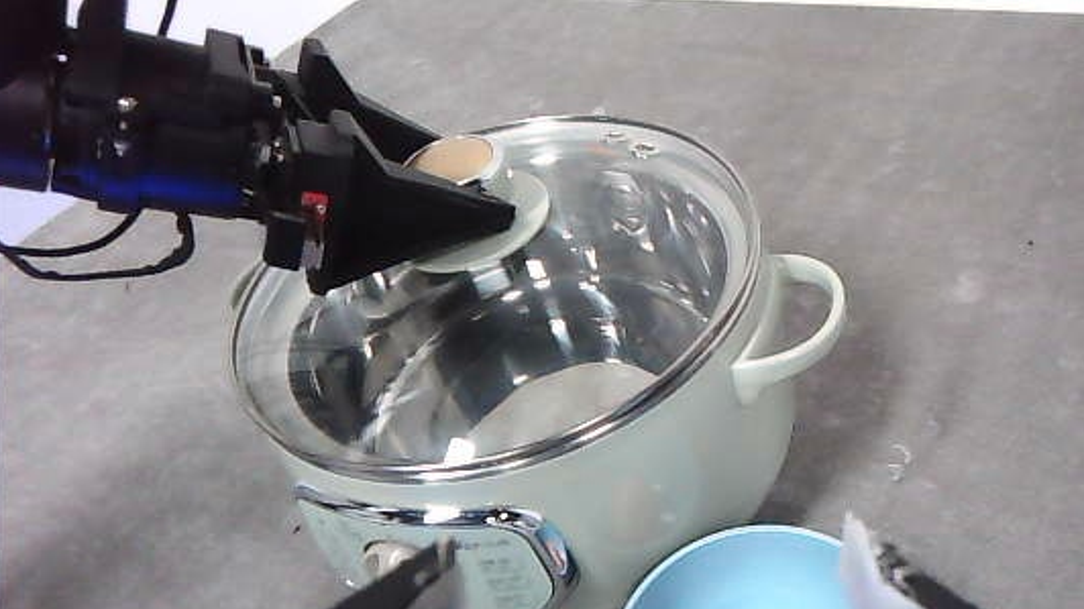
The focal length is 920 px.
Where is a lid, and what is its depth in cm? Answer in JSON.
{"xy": [455, 365], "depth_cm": 51.2}
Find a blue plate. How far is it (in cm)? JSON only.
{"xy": [759, 585], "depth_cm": 39.7}
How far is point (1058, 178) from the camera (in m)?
0.60
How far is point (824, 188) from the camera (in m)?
0.64
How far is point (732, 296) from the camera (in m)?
0.37
